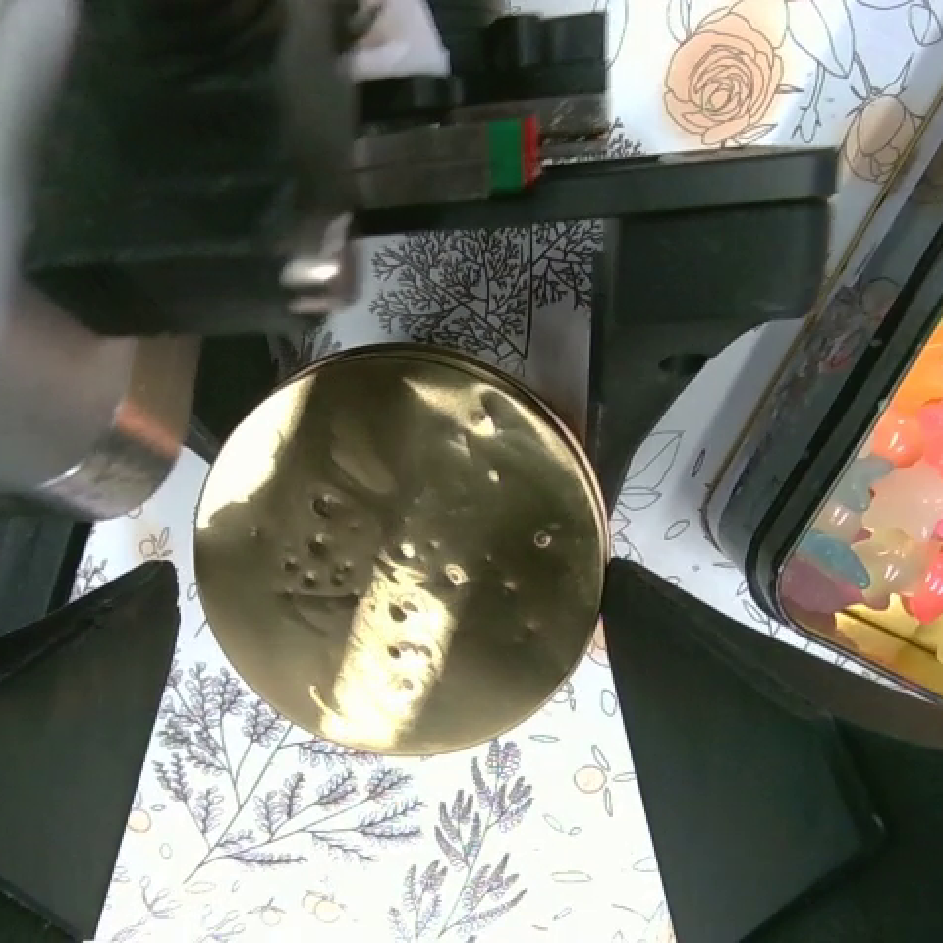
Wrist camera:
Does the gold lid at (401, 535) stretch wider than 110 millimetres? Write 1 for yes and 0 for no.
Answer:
0
